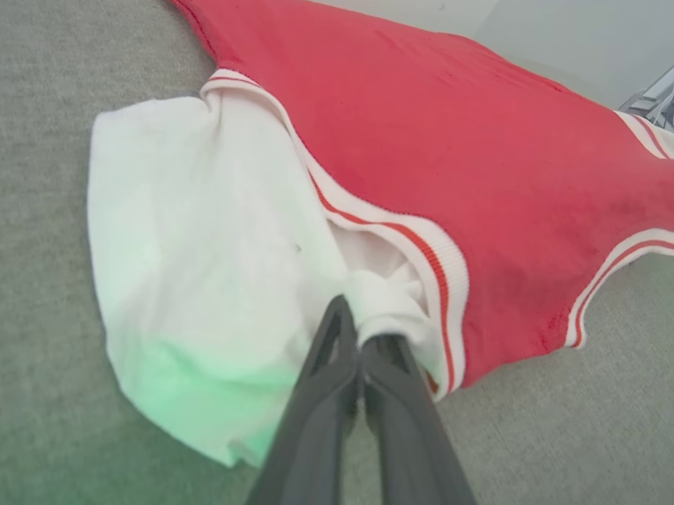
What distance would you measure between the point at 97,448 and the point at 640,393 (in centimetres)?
25.3

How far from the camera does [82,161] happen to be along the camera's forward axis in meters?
0.17

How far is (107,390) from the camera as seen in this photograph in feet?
0.42

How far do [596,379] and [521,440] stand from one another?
7.2 cm

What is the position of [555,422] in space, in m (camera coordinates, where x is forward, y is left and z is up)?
(0.190, -0.098, -0.077)

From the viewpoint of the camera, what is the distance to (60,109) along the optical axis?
0.18 meters

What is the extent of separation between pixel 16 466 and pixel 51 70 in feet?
0.52

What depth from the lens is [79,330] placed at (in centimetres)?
13.6

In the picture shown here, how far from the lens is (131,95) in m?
0.20

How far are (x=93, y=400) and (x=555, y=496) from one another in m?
0.17

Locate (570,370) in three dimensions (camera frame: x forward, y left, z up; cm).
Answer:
(21.3, -11.8, -6.0)

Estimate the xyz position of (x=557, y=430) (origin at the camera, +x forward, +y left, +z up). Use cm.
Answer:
(18.9, -9.8, -8.0)

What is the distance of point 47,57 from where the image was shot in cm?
19.1

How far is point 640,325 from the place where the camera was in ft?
0.84

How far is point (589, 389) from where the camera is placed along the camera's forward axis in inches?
8.32

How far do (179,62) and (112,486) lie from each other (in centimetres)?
18.5

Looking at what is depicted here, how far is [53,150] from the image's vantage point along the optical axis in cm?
16.9
